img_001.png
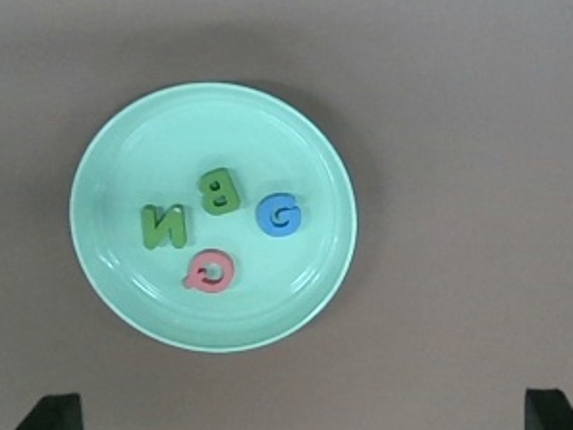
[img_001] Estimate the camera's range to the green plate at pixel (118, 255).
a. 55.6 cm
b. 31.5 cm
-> a. 55.6 cm
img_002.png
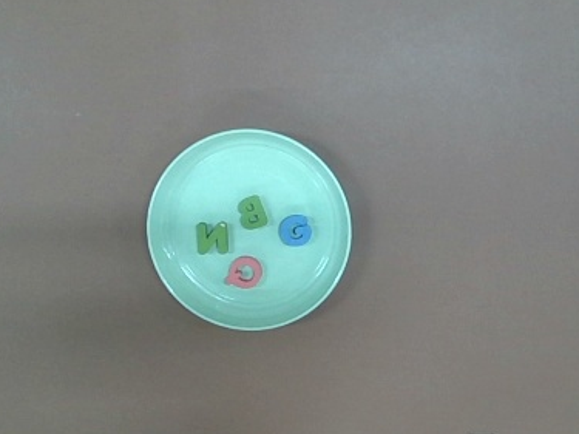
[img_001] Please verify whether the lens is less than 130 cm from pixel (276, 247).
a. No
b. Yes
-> b. Yes
